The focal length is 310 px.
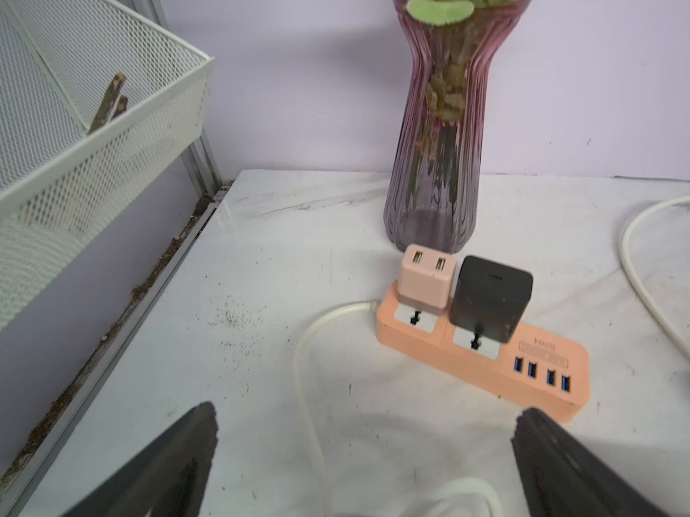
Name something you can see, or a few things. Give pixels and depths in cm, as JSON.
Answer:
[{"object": "black plug", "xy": [492, 292], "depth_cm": 20.1}, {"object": "counter", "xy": [269, 245], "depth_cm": 36.9}, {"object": "peach socket strip", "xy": [552, 384], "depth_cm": 20.8}]

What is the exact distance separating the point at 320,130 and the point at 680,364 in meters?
0.443

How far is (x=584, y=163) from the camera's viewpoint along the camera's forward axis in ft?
1.319

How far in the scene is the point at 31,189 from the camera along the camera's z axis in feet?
0.427

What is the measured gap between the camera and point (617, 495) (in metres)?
0.062

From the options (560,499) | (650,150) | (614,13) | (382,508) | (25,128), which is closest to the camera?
(560,499)

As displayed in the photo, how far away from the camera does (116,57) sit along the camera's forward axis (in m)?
0.230

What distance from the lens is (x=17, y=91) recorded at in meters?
0.225

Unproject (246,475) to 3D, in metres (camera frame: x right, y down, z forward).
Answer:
(-0.065, 0.137, 0.220)

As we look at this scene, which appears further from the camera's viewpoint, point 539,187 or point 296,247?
point 539,187

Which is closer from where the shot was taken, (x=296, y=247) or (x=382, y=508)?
(x=382, y=508)

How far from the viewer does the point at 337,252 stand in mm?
351

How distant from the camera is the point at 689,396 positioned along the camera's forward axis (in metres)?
0.219

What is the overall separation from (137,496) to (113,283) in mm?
364

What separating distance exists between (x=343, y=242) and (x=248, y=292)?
11.5 cm

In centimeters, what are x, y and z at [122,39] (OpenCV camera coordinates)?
(-15.2, -14.2, 22.2)

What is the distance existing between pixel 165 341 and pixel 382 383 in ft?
0.649

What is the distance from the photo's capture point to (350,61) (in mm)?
365
